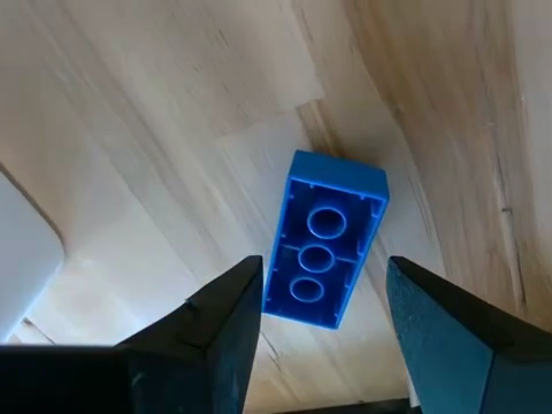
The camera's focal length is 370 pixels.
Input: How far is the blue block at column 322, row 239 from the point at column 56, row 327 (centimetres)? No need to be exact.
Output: 17
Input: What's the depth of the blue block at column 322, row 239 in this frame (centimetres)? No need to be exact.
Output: 13
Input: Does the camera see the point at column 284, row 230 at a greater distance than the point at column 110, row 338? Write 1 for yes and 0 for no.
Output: 0
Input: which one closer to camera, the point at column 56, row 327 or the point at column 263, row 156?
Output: point at column 263, row 156
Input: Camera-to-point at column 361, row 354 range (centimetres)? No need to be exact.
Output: 19
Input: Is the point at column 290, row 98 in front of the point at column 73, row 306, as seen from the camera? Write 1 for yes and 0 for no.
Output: 1
